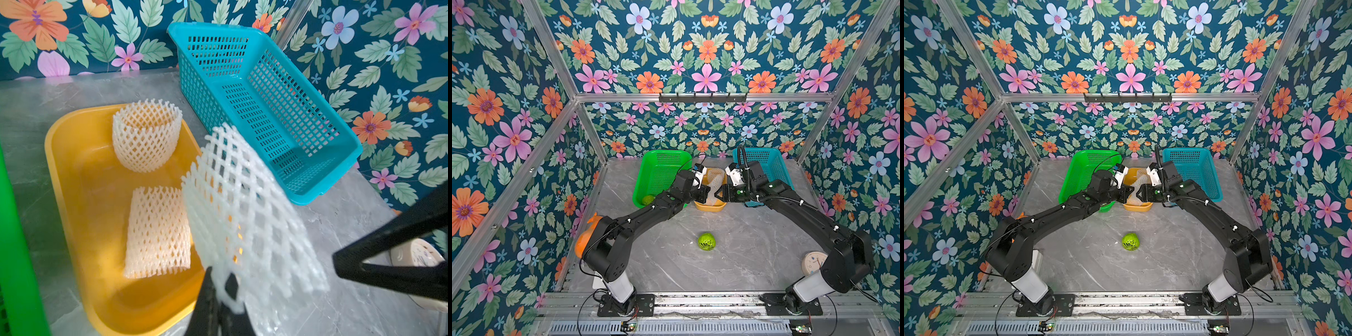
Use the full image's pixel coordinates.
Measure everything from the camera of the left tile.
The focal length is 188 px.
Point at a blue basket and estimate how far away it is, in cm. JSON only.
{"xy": [253, 102], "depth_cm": 48.4}
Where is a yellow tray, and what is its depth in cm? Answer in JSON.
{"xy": [80, 174], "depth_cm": 25.1}
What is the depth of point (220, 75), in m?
0.466
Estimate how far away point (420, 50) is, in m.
0.417
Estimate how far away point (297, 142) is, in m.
0.448
